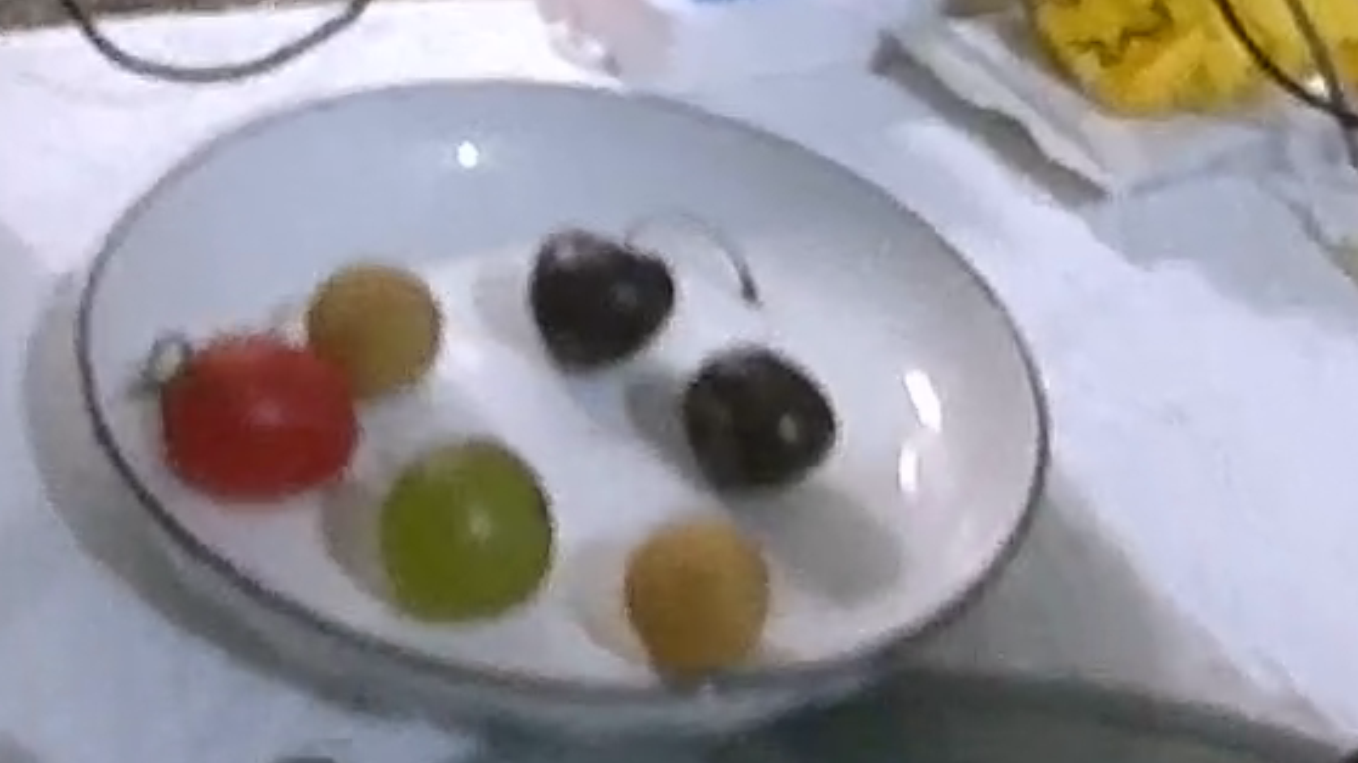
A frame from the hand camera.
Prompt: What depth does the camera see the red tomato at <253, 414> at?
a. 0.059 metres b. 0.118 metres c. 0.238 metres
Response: c

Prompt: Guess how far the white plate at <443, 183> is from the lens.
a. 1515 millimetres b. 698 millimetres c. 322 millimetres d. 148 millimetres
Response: c

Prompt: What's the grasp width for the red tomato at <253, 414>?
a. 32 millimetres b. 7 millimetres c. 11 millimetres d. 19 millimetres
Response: a

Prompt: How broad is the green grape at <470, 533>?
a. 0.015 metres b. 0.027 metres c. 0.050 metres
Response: b

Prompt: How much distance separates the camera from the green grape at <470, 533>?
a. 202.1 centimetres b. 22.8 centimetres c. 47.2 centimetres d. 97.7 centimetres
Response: b

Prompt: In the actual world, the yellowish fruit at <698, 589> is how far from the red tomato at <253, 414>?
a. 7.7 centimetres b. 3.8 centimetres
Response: a

